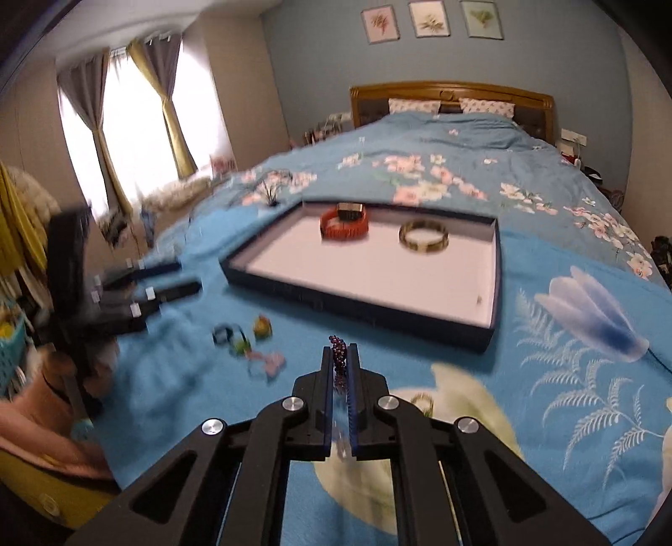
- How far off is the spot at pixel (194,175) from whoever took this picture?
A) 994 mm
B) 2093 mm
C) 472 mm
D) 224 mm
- B)
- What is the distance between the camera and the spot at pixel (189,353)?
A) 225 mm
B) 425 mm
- A)
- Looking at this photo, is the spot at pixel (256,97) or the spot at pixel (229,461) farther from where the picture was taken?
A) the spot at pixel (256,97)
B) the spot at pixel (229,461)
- A)
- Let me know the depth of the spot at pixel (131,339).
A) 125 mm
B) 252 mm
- B)
